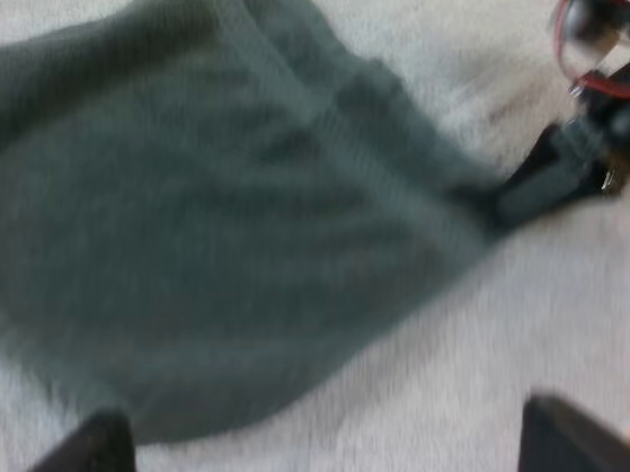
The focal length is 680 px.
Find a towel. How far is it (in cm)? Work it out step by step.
Pixel: (178, 213)
Endpoints: (56, 32), (332, 369)
Size in pixels = √((332 − 56)² + (369 − 32)²) = 436 px
Physical size ≈ 23.4 cm
Distance = focal length × physical size / size in pixels = 680 × 23.4 / 436 = 36.5 cm
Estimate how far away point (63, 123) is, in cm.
36.1
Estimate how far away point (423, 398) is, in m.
0.36
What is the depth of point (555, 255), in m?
0.43
